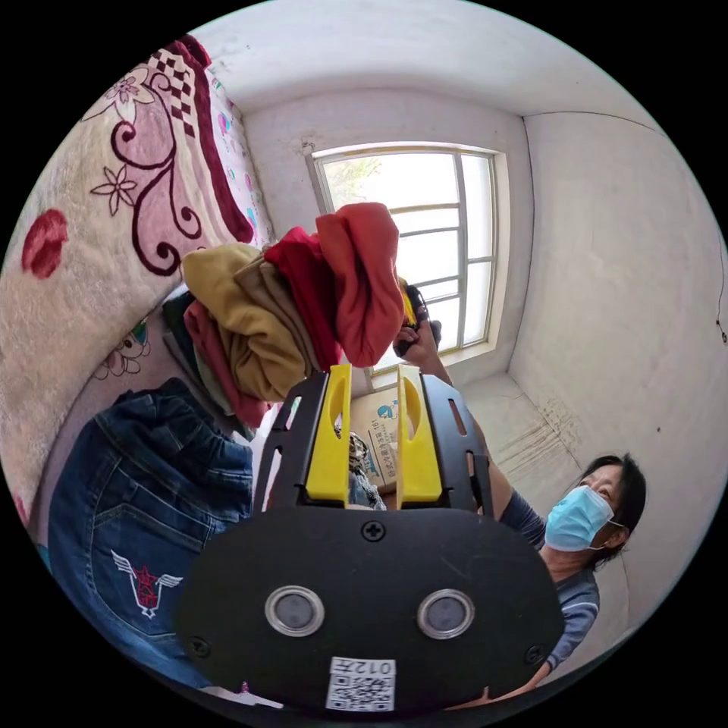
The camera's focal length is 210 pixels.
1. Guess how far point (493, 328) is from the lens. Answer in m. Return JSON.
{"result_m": 3.043}
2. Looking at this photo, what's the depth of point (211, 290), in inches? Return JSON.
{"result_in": 11.3}
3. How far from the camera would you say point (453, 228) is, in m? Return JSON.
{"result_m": 2.154}
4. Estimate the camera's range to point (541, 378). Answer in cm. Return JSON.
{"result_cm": 271.6}
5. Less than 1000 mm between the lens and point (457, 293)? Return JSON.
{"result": false}
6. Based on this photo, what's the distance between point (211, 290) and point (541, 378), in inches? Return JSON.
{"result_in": 154.7}
